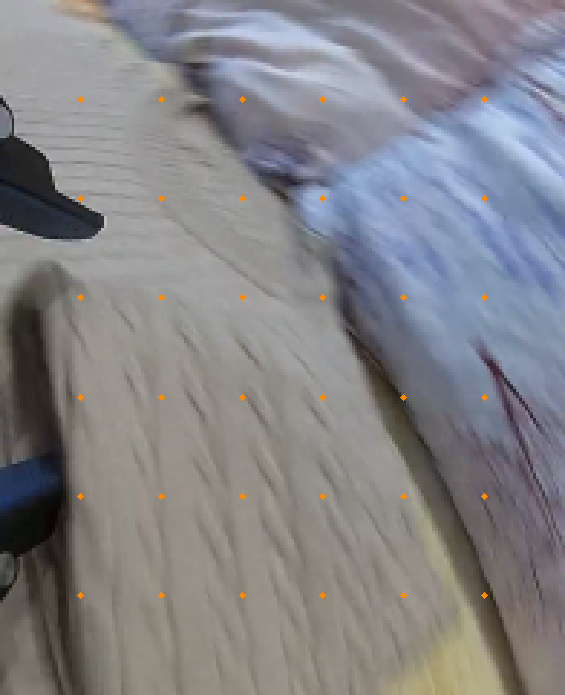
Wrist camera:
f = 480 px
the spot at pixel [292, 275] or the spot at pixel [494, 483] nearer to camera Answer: the spot at pixel [494, 483]
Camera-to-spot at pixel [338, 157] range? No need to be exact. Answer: roughly 29 centimeters
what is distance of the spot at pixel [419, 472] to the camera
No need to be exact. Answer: roughly 21 centimeters
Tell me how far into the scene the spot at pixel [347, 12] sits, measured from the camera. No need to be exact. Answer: roughly 29 centimeters
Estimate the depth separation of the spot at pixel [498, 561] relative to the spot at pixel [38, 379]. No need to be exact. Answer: roughly 8 centimeters
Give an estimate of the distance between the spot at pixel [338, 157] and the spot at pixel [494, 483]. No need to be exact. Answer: roughly 21 centimeters
